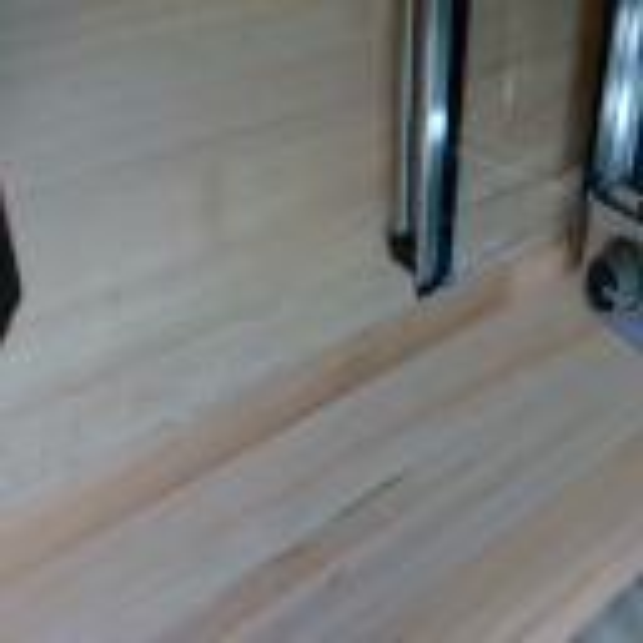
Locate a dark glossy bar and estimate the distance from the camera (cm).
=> [429, 153], 36 centimetres
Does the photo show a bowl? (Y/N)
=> N.
